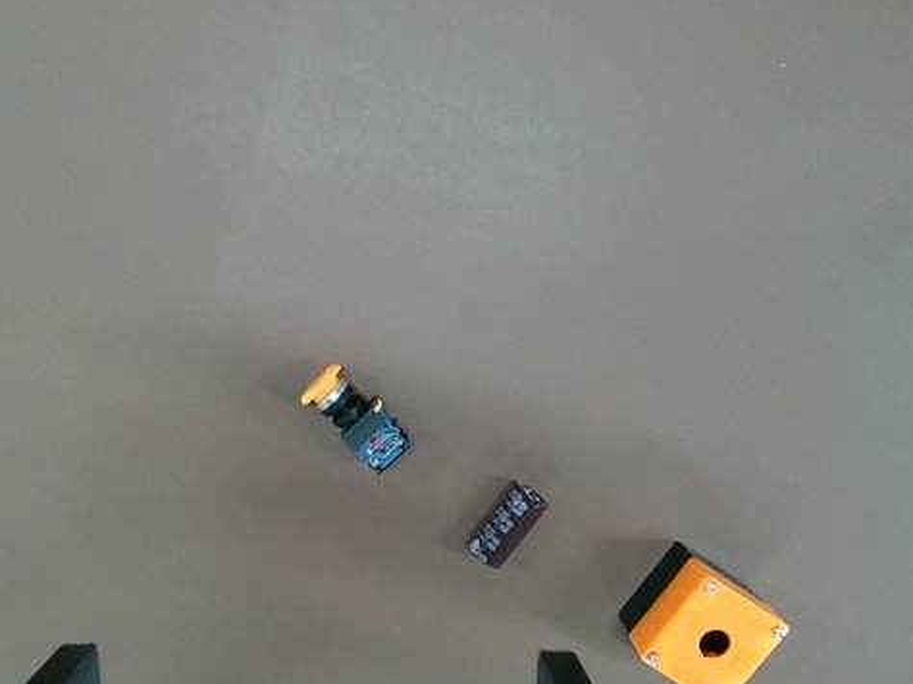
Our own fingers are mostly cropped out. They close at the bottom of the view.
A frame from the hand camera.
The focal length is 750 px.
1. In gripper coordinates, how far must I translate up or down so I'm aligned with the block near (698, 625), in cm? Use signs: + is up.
-13.6
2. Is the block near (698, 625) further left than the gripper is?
nope
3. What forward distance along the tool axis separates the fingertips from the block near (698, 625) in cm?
33.0
